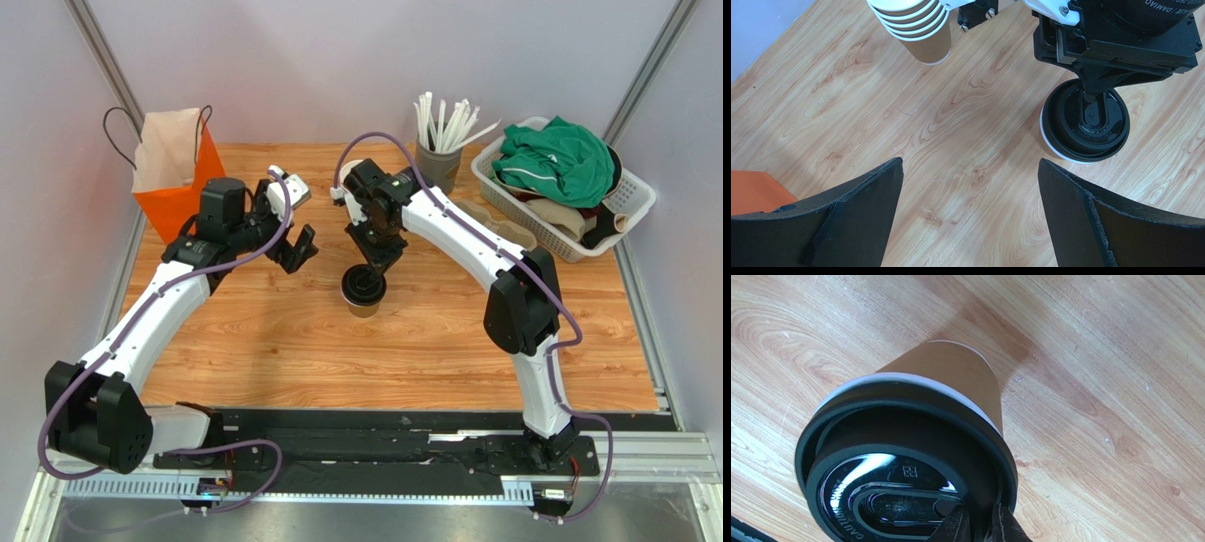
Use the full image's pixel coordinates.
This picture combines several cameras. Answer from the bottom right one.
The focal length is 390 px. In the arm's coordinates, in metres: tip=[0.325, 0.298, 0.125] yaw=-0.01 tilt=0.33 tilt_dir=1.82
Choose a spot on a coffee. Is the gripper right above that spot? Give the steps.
Coffee: pixel (890, 499)
Going straight down, the gripper lands at: (995, 400)
Gap right in the image ≈ -0.033 m
Gap up in the image ≈ 0.006 m (measured parallel to the ground, though from here the point appears below the landing spot)
Image right, in the arm's axes = (cos(yaw), sin(yaw)) = (cos(-0.01), sin(-0.01)) = (1.000, -0.010)
Image up, in the arm's axes = (-sin(yaw), cos(yaw)) = (0.010, 1.000)
Move = gap right × image right + gap up × image up = -0.033 × (1.000, -0.010) + 0.006 × (0.010, 1.000) = (-0.033, 0.006) m
Goal = tip + move = (0.325, 0.298) + (-0.033, 0.006) = (0.292, 0.304) m
Distance to move = √((-0.033)² + 0.006²) = 0.034 m
Lined up (within 0.02 m)? 0.034 ≥ 0.02, so no
